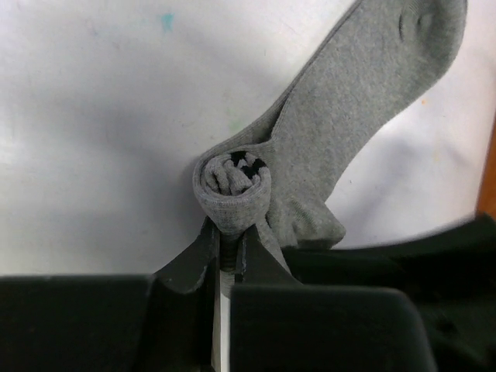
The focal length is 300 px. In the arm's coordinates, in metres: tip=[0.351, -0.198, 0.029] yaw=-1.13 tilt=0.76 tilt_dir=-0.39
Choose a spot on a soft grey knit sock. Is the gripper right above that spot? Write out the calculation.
Soft grey knit sock: pixel (269, 178)
Where the gripper would land: (215, 208)
Gap right in the image ~ 0.017 m
Gap up in the image ~ 0.022 m
Image right, in the arm's axes = (cos(yaw), sin(yaw)) = (cos(-1.13), sin(-1.13)) = (0.427, -0.904)
Image up, in the arm's axes = (-sin(yaw), cos(yaw)) = (0.904, 0.427)
Move = gap right * image right + gap up * image up = 0.017 * (0.427, -0.904) + 0.022 * (0.904, 0.427) = (0.027, -0.006) m
Goal = tip + move = (0.351, -0.198) + (0.027, -0.006) = (0.378, -0.204) m
Length of the move = sqrt(0.027**2 + (-0.006)**2) = 0.028 m
Lined up (within 0.02 m)? 0.028 >= 0.02, so no
